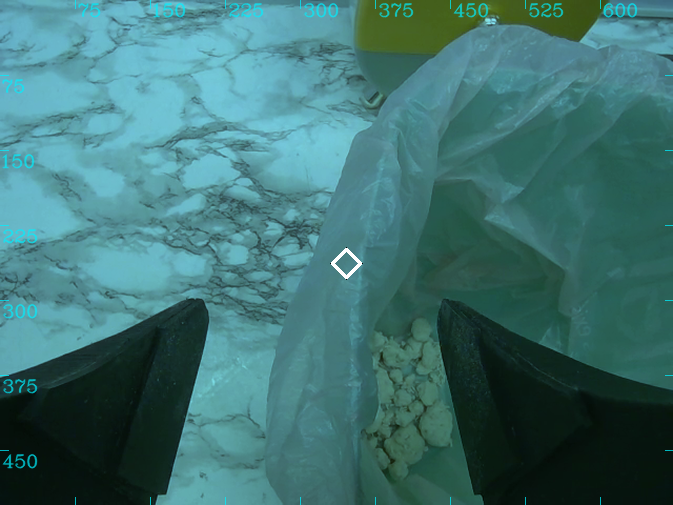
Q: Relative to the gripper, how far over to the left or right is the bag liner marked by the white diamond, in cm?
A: right: 0.9 cm
